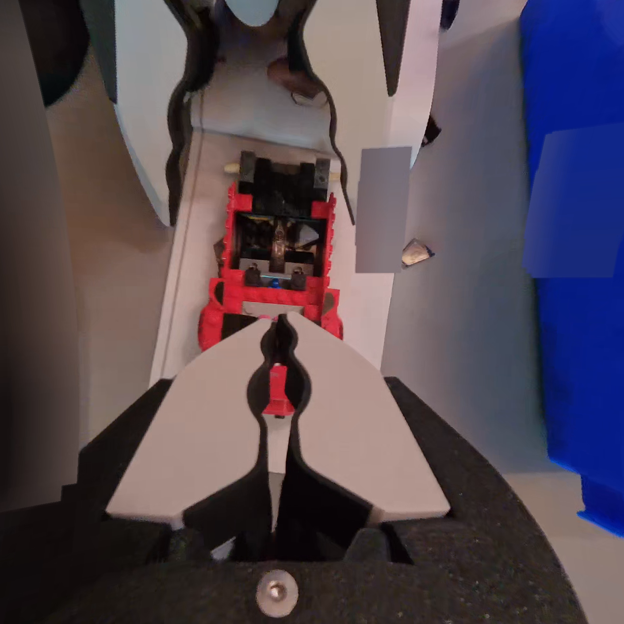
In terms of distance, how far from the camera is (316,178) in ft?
0.66

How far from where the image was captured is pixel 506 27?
9.68 inches

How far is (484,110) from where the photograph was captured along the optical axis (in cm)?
23.7

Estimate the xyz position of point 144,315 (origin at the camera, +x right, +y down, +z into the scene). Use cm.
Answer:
(-9.6, 0.3, 19.6)

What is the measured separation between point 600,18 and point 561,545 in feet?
0.86

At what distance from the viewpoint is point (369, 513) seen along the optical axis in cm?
6.1

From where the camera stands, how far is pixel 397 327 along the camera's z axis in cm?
21.2

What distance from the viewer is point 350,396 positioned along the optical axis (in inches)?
3.48

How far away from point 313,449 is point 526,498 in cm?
19.8

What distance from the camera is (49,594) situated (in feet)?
0.15

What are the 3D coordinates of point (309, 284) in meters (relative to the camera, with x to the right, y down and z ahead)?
(-0.003, -0.013, 0.190)

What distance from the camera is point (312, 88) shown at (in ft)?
0.62

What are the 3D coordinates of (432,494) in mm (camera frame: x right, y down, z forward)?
(22, 35, 65)

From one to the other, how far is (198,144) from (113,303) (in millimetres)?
104

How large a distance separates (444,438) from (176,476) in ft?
0.19

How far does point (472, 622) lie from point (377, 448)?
33 mm

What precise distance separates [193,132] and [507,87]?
18.9 centimetres

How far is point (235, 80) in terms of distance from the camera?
20.9 cm
